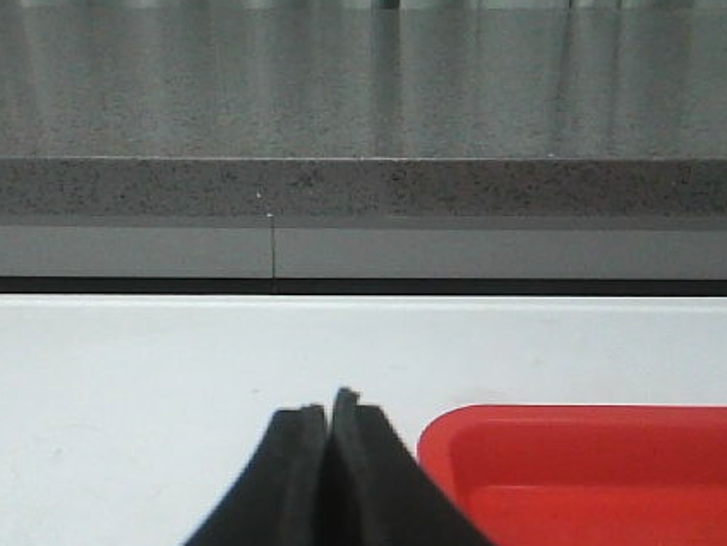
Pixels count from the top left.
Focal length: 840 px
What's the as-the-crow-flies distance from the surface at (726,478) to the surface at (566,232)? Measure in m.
0.206 metres

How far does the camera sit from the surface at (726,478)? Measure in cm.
39.7 centimetres

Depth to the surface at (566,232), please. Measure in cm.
56.1 centimetres

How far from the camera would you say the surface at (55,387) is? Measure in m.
0.466 metres

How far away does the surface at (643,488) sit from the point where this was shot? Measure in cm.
39.5 centimetres

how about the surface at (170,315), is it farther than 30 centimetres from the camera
Yes

